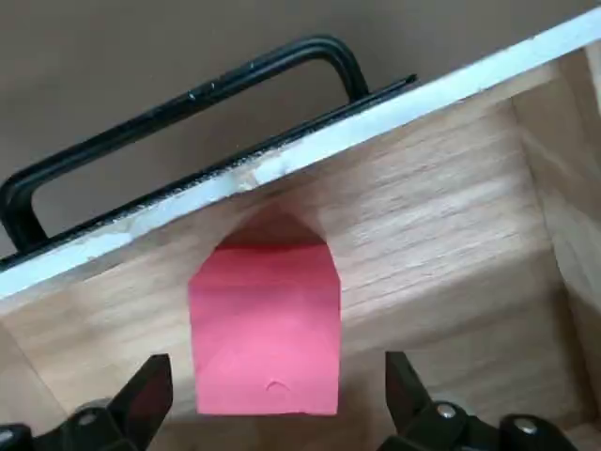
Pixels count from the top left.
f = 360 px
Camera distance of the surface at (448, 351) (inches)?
8.4 in.
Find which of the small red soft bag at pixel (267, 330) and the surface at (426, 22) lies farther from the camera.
The surface at (426, 22).
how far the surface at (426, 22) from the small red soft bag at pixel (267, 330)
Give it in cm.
26.0 cm.
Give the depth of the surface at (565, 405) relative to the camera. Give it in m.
0.223 m.
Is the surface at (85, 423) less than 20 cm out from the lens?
Yes.
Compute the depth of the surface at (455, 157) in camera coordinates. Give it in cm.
18.6 cm.
